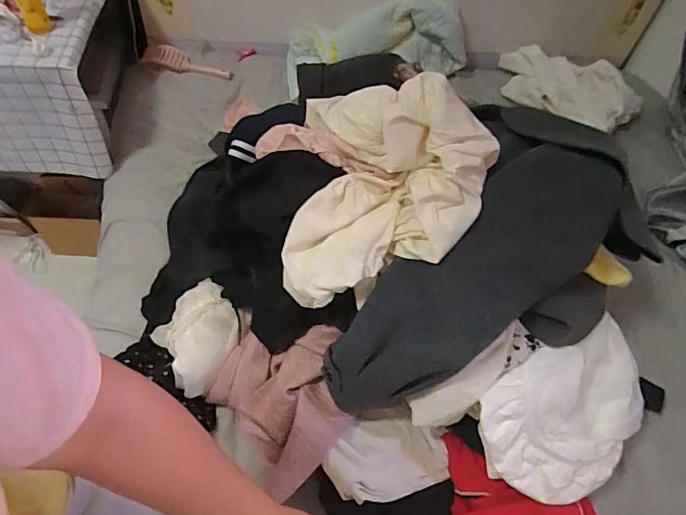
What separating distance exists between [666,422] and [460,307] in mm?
547

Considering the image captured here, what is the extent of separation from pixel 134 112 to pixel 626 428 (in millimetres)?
1168

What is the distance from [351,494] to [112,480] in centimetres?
37.8

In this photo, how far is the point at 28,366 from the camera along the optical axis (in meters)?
0.246

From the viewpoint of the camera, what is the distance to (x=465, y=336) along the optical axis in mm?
577

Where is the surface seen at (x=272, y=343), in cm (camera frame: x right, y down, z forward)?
(-11.2, 13.5, 74.1)

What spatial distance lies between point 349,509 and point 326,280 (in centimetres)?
35.5

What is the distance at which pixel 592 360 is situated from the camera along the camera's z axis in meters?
0.710

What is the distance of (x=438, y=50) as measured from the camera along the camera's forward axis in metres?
1.278

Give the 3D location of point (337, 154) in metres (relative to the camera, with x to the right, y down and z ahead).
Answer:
(-0.009, -0.153, 0.696)

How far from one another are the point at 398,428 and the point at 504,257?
12.21 inches

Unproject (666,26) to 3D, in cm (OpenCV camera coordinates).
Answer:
(88.7, -63.3, 128.5)

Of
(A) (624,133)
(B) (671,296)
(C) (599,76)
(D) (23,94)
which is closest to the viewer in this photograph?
(D) (23,94)

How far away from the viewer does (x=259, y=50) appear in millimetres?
1346

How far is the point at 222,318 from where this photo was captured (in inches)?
29.79

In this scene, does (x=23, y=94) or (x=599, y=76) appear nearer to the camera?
(x=23, y=94)

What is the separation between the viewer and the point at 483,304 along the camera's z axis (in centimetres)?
59.5

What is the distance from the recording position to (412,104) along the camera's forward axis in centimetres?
62.5

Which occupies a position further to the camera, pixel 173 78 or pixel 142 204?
pixel 173 78

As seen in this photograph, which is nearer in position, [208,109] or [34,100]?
[34,100]

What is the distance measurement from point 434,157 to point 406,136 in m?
0.060

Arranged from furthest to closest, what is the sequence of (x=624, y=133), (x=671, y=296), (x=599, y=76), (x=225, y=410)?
(x=624, y=133)
(x=599, y=76)
(x=671, y=296)
(x=225, y=410)

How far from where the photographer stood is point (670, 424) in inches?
33.07
